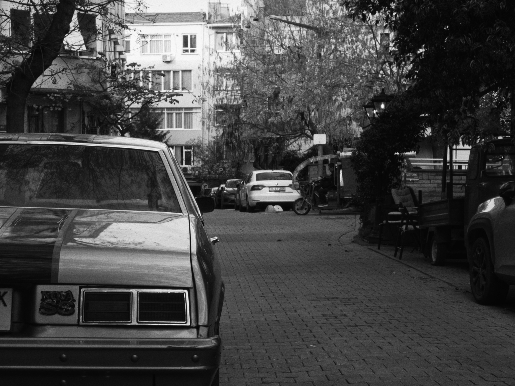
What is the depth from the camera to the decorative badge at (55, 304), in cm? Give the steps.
Edge pixels: (39, 304), (74, 304)
True span across the line of sight ≈ 12.3 cm
Span in the image = 74 − 39 = 35 px
Focal length ≈ 950 px
Depth = focal length × true span / span in the image = 950 × 12.3 / 35 = 333.9 cm
